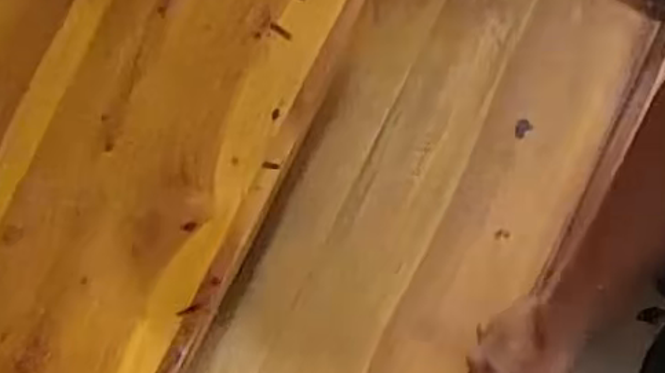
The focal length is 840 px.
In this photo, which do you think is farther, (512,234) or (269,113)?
(512,234)

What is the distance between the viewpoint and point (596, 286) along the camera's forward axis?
525mm

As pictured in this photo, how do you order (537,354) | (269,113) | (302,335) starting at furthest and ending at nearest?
(302,335)
(269,113)
(537,354)

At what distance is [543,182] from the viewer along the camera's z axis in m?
0.806

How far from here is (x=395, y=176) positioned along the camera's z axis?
30.43 inches

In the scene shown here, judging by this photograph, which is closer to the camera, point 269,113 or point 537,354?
point 537,354

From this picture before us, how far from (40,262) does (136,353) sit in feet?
0.336

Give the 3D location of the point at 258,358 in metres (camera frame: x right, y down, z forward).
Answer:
(-0.065, 0.150, 0.724)

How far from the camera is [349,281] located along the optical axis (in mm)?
748

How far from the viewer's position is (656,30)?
837 mm

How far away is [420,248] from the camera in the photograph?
0.764 metres

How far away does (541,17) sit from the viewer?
83.2cm

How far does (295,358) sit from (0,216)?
272 mm

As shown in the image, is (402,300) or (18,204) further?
(402,300)

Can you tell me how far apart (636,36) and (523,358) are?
39.9 centimetres

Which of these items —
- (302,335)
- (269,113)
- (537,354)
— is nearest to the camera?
(537,354)

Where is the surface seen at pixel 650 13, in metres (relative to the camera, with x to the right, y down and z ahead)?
(0.307, -0.167, 0.835)

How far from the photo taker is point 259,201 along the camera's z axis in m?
0.649

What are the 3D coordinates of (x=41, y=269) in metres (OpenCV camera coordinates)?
(-0.221, 0.063, 0.630)

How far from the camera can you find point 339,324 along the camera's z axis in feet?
2.428

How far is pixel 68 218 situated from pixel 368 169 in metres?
0.272

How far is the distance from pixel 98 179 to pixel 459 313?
0.341m

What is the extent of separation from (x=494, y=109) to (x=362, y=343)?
25.3 cm
